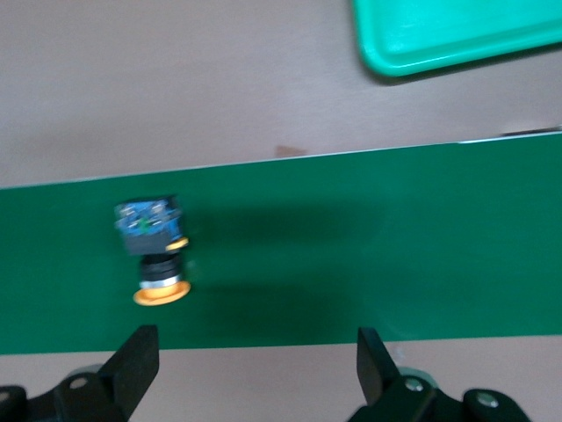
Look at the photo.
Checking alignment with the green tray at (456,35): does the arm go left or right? right
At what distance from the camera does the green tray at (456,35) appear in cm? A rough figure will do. 28
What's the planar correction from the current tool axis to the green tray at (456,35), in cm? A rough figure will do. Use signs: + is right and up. [16, 19]
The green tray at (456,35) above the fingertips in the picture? yes
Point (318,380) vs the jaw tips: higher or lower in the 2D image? lower
